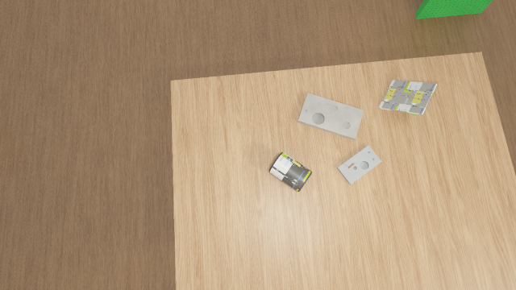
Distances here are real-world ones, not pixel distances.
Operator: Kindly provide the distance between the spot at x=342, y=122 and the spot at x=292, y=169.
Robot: 0.24 m
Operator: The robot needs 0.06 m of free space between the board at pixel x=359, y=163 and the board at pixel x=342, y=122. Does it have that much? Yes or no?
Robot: no
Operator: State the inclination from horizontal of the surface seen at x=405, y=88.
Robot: 39 deg
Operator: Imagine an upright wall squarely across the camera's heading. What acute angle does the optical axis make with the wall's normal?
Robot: 76 deg
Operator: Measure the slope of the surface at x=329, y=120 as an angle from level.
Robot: 1 deg
